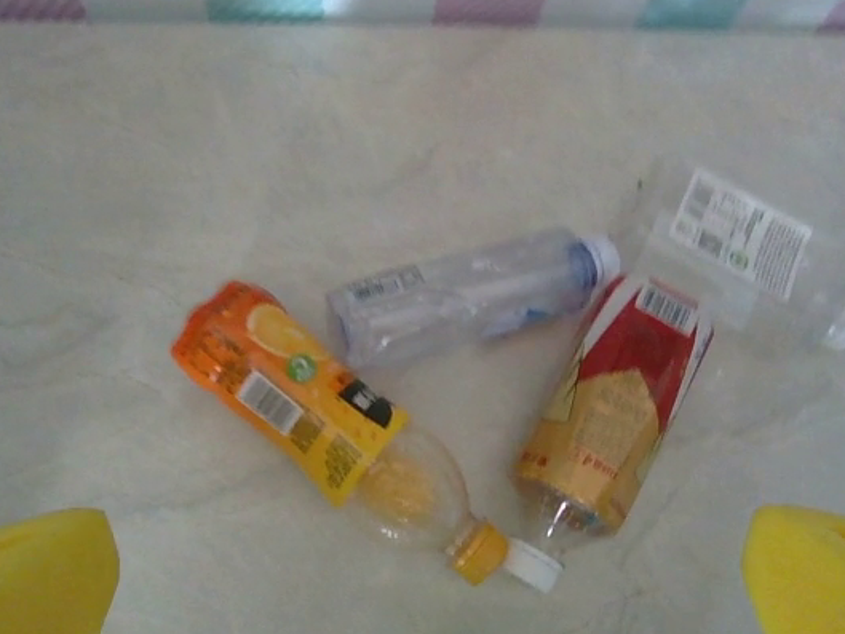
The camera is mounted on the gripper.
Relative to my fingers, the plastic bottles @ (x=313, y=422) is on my left.
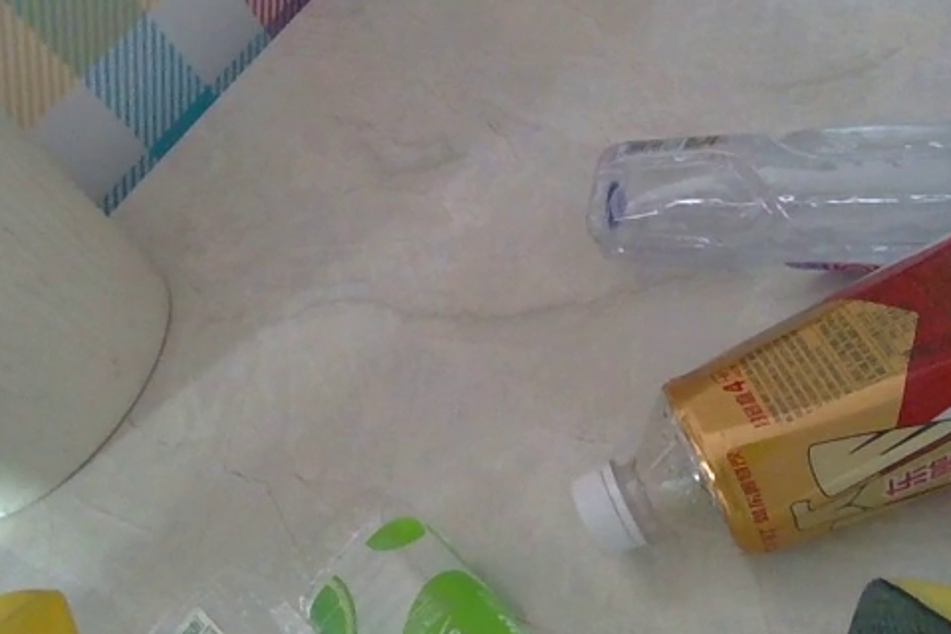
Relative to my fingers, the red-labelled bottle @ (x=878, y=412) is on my right.
